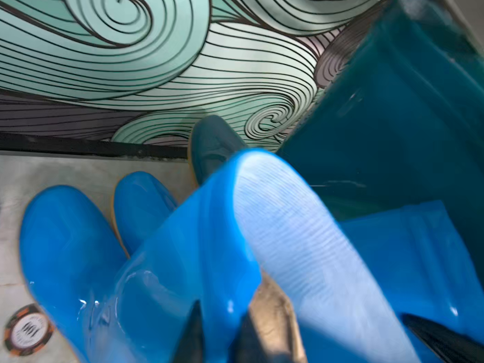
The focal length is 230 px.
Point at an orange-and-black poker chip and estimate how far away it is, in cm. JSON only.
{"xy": [30, 328], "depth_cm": 22.9}
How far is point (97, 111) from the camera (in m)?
0.317
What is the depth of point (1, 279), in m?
0.233
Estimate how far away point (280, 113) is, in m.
0.431
